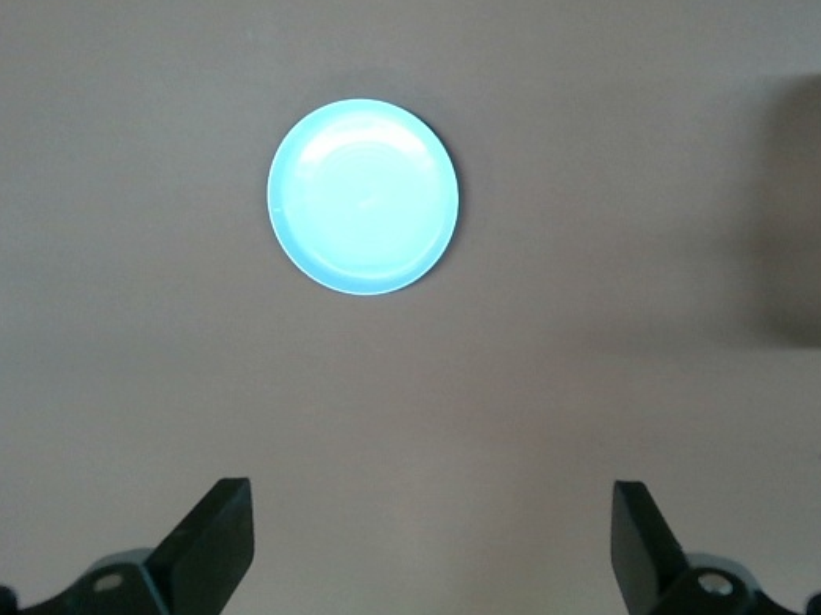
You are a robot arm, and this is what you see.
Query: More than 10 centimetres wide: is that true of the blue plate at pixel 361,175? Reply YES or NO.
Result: YES
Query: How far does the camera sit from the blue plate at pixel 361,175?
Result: 23.3 inches, roughly.
